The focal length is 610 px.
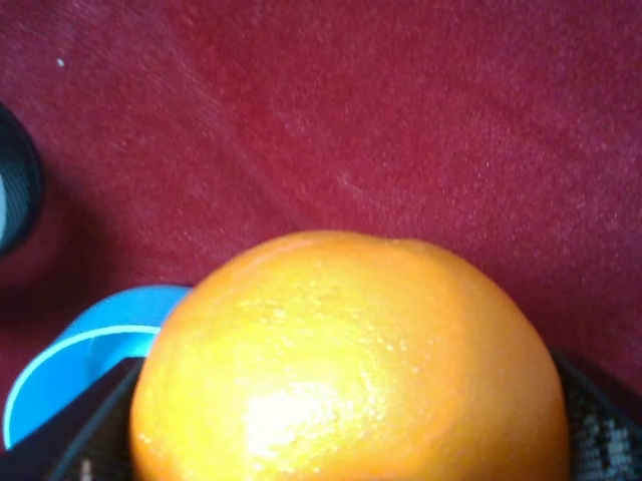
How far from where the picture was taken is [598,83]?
0.251 meters

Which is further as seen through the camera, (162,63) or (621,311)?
(621,311)

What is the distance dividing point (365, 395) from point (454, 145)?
0.657 feet

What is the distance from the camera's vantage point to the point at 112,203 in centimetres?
26.9

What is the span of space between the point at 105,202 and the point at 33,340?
0.081 meters

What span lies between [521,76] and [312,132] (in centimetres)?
8.8

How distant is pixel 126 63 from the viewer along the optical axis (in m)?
0.247

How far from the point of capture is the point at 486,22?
24.2 centimetres

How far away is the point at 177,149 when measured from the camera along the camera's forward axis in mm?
260

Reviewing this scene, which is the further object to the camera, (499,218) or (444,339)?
(499,218)

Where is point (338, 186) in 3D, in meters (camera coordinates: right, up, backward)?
(0.007, 0.024, -0.267)

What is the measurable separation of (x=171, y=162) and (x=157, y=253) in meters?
0.043

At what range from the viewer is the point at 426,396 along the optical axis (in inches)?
3.03

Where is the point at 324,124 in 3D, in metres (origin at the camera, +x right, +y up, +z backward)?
(0.001, 0.049, -0.256)

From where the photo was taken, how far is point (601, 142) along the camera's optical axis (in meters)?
0.260

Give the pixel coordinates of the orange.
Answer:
(346, 366)

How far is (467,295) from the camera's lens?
89 millimetres
